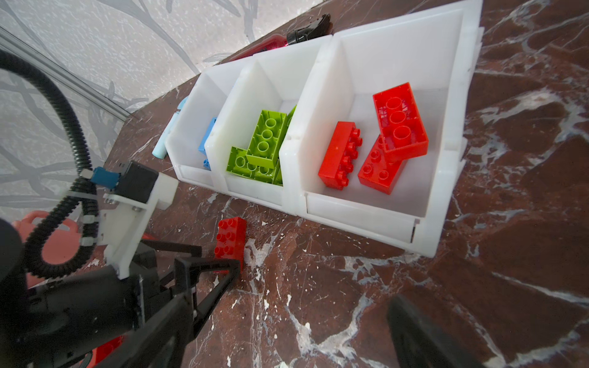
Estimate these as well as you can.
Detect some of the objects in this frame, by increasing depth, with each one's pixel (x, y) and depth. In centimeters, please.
1. red plastic object: [402, 129]; 17.9 cm
2. white plastic bin: [434, 50]; 19.0 cm
3. red plastic object: [375, 173]; 20.1 cm
4. red plastic object: [336, 163]; 21.0 cm
5. green toy brick: [269, 133]; 24.4 cm
6. red plastic object: [230, 237]; 25.7 cm
7. green toy brick: [238, 164]; 26.2 cm
8. white plastic bin: [275, 79]; 30.4 cm
9. black plastic object: [320, 27]; 33.8 cm
10. red plastic object: [275, 40]; 35.6 cm
11. white plastic bin: [206, 100]; 36.3 cm

